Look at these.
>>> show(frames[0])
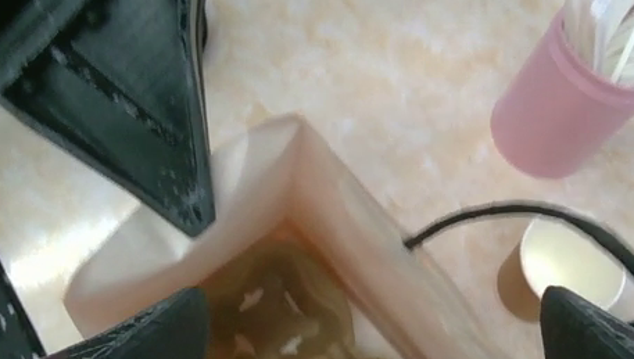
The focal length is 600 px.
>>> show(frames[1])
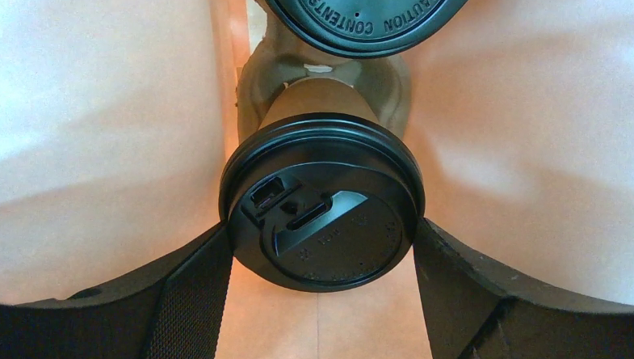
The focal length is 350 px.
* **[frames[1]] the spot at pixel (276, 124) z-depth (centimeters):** 12.3
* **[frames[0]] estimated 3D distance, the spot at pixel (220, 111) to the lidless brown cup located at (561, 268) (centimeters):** 33.4
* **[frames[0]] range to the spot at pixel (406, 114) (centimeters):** 59.4
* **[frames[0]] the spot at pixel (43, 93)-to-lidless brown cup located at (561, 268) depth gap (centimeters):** 23.4
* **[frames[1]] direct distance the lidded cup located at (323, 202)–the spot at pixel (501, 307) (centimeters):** 6.5
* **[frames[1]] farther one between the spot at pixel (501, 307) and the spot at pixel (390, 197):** spot at pixel (390, 197)
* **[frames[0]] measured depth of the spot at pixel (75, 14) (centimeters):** 19.3
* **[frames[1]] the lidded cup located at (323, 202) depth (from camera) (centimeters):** 12.3
